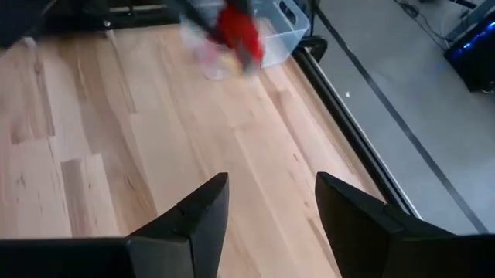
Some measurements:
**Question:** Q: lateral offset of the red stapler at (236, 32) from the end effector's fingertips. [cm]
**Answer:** Looks like 2.0 cm to the left.

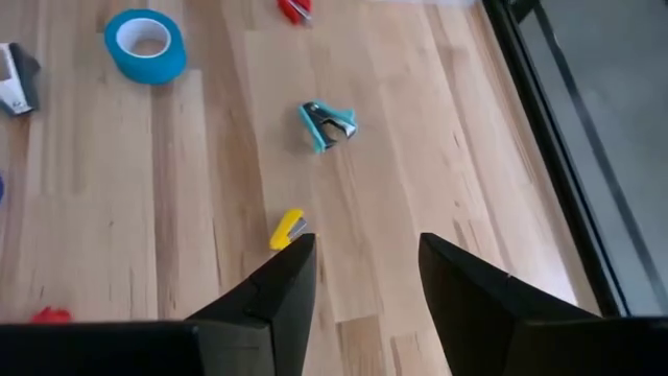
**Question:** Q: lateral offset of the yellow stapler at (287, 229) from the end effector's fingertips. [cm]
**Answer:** Looks like 5.5 cm to the left.

